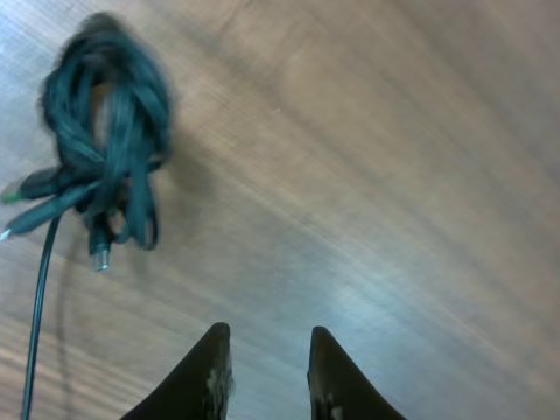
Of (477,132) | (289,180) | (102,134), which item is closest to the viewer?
(102,134)

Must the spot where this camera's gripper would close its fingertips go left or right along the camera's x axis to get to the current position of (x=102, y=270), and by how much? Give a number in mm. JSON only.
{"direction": "left", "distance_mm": 92}

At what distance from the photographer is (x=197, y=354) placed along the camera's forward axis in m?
0.07

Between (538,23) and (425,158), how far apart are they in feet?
0.48

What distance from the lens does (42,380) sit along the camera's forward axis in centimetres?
19.5

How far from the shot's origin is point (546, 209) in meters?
0.32

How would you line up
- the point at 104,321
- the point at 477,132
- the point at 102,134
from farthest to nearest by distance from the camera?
the point at 477,132
the point at 104,321
the point at 102,134

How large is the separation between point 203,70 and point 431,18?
16.0 centimetres

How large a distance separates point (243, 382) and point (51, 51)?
21.2 cm

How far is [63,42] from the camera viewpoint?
0.18 m

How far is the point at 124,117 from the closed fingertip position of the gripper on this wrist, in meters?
0.12

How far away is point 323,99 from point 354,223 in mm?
82

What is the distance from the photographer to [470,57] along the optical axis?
27.0cm

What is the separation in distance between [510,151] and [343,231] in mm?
157

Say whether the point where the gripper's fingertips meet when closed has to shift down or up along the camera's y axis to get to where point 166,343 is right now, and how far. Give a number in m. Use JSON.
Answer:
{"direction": "down", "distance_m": 0.043}

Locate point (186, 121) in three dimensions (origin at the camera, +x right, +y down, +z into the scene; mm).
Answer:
(-51, -48, 205)

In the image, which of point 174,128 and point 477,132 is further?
point 477,132

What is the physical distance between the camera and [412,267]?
0.27 metres

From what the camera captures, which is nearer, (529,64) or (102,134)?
(102,134)

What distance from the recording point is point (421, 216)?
0.27m

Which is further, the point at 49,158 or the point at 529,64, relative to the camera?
the point at 529,64

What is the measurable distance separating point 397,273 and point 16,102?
0.813 ft

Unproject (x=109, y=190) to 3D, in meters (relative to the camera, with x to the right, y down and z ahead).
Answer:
(-0.076, -0.009, 0.167)

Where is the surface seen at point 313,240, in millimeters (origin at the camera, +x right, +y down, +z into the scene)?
(21, 20, 242)

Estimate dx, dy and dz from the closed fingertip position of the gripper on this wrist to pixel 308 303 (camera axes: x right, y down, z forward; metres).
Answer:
(0.021, 0.027, 0.151)

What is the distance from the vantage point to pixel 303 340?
24.9cm

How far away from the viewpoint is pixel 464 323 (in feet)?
0.98
